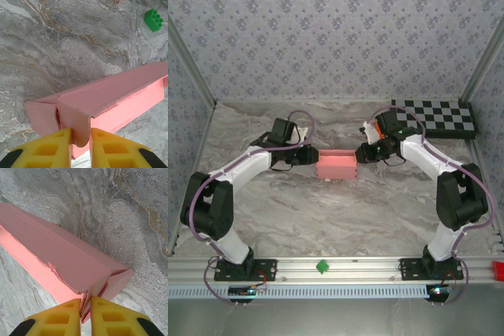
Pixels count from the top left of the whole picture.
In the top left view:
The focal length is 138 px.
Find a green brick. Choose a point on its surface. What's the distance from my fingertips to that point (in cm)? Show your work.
Where the fingertips would meet: at (80, 135), depth ≈ 9.3 cm
Green brick: at (153, 19), depth ≈ 34.2 cm
Ahead = object depth − fingertip depth = 34.2 − 9.3 = 24.9 cm
Right of the fingertips ≈ 18.9 cm
Down from the fingertips ≈ -19.7 cm
Straight-line distance = √(ahead² + right² + down²) = √(24.9² + 18.9² + (-19.7)²) = 37.0 cm
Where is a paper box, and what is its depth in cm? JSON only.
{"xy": [111, 98], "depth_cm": 9.0}
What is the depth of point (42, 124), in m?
0.138
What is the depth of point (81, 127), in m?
0.080
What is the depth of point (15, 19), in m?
0.182
